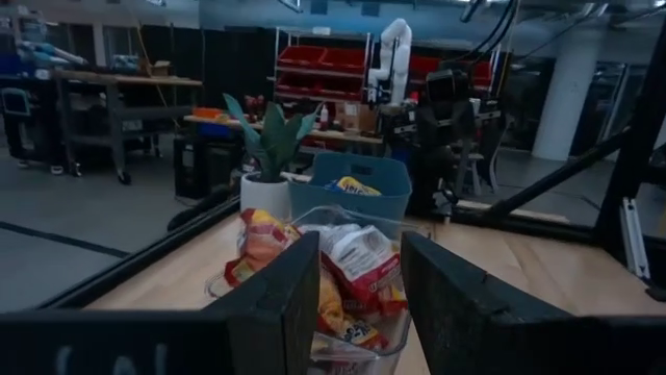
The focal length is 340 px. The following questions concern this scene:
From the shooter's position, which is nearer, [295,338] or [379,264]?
[295,338]

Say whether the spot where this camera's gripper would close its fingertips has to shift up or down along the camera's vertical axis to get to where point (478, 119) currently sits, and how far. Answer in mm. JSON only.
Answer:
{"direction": "up", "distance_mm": 136}

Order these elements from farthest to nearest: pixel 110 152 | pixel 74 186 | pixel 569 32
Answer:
pixel 569 32 → pixel 110 152 → pixel 74 186

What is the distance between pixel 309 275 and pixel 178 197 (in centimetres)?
320.0

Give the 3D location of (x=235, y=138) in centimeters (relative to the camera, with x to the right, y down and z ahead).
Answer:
(-87.0, -46.1, 293.2)

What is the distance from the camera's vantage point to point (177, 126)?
3.618 meters

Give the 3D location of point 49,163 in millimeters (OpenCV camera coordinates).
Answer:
(-2719, -266, 3165)

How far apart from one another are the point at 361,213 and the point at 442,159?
1.044ft

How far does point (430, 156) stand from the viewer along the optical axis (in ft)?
2.295

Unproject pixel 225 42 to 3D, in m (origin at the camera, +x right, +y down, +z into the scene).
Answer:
(-1.344, -1.810, 4.078)

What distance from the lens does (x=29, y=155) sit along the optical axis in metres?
3.185

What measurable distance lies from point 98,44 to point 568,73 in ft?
19.203

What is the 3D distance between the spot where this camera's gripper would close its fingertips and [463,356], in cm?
4.7

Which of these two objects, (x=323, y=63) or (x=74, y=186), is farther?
(x=323, y=63)

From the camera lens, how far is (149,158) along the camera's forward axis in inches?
157.87

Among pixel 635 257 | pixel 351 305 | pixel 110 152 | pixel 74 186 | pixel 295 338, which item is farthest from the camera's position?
pixel 110 152

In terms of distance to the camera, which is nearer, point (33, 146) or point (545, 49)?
point (33, 146)

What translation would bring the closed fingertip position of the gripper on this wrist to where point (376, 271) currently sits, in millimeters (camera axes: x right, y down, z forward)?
(29, 59, 217)

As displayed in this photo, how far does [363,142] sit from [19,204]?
2.643 m

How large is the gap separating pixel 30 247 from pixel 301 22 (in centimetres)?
393.0

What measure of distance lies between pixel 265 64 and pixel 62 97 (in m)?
2.054

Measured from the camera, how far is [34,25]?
300.5 centimetres

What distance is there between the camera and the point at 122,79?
2.978m

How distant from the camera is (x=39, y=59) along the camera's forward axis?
2.945 metres

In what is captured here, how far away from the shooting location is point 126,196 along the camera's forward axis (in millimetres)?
2860

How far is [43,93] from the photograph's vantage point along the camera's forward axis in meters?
2.981

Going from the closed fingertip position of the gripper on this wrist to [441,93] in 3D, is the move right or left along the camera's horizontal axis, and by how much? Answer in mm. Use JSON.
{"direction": "right", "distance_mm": 172}
